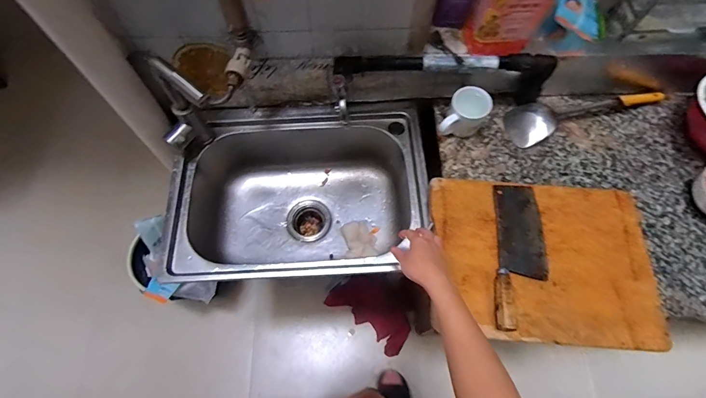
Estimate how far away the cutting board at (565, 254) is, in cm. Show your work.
Opposite edges: (430, 182), (670, 347)
Actual span: about 53.0 cm
Span in the image = sqrt((670 - 430)^2 + (347 - 182)^2) = 291 px
Focal length: about 360 px
Distance = focal length * actual span / span in the image = 360 * 53.0 / 291 = 65.6 cm
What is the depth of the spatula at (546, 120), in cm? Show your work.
Opposite edges: (513, 144), (661, 92)
Actual span: about 34.5 cm
Span in the image = sqrt((661 - 513)^2 + (144 - 92)^2) = 157 px
Distance = focal length * actual span / span in the image = 360 * 34.5 / 157 = 79.1 cm
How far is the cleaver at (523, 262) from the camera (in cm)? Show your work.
Opposite edges: (515, 185), (516, 330)
Actual span: about 26.1 cm
Span in the image = sqrt((516 - 515)^2 + (330 - 185)^2) = 145 px
Distance = focal length * actual span / span in the image = 360 * 26.1 / 145 = 64.8 cm
